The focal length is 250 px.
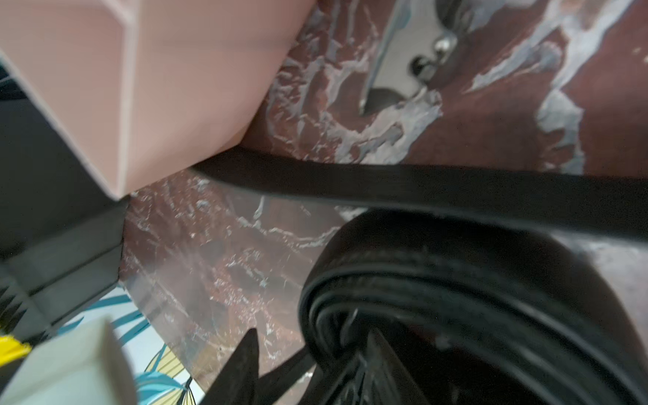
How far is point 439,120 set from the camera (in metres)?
0.096

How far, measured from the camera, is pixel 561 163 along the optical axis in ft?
0.282

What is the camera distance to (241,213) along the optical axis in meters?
0.181

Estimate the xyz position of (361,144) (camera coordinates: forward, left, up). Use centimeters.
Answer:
(11.4, -1.7, 2.5)

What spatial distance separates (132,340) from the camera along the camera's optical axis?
51.3 cm

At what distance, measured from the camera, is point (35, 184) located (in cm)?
21.0

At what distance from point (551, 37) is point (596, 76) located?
0.016 m

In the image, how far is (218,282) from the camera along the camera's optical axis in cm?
25.0

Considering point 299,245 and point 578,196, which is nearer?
point 578,196

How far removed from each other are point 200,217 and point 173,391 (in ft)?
1.759

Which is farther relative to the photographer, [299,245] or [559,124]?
[299,245]

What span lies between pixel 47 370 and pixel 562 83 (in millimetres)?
160

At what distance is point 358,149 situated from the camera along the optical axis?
4.58 inches

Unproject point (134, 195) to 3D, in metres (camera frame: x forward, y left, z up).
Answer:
(0.259, 0.206, 0.007)

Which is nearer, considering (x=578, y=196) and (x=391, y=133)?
(x=578, y=196)

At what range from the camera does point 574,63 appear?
0.244 feet

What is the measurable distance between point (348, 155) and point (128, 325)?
0.645m

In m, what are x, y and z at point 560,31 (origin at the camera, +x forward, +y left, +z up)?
(0.073, -0.066, 0.045)

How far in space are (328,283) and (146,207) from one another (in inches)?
9.95

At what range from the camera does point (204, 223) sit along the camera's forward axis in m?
0.212

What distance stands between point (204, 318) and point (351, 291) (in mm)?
304

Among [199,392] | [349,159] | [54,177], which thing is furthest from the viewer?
[199,392]

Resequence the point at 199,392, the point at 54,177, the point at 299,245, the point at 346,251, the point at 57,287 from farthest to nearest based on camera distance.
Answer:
1. the point at 199,392
2. the point at 57,287
3. the point at 54,177
4. the point at 299,245
5. the point at 346,251
